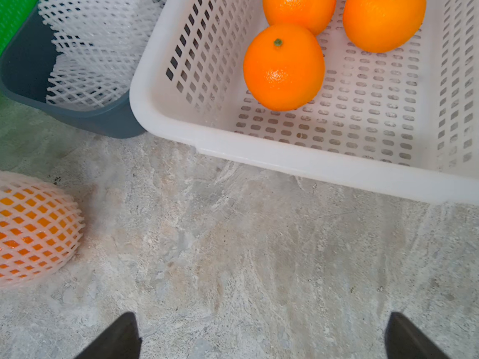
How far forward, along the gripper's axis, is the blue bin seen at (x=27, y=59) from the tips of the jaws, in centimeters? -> I'd say 25.4 cm.
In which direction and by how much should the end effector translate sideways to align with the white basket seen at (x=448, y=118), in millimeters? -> Around 162 mm to the right.
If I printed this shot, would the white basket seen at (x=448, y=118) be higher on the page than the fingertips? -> Yes.
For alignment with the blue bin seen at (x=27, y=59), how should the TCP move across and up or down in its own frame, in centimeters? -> Aligning the claw with the blue bin seen at (x=27, y=59) in the gripper's own frame takes 25.1 cm to the left and 4.8 cm up.
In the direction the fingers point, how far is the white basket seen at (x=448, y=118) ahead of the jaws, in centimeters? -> Something like 17.1 cm.
